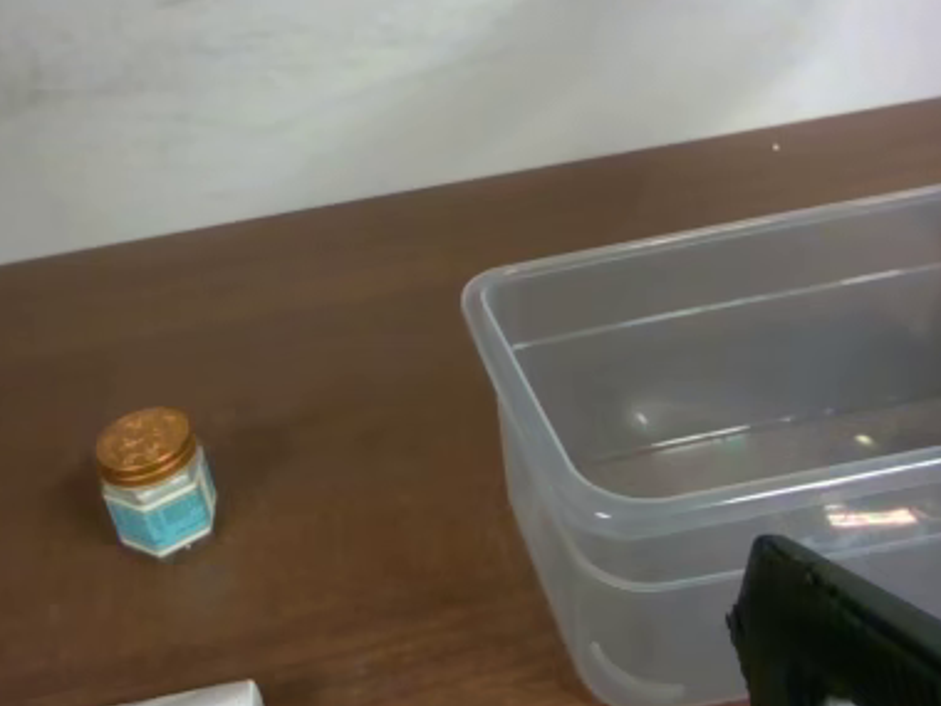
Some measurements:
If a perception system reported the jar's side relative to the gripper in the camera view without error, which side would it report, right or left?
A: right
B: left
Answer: B
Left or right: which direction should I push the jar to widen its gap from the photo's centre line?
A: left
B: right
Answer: A
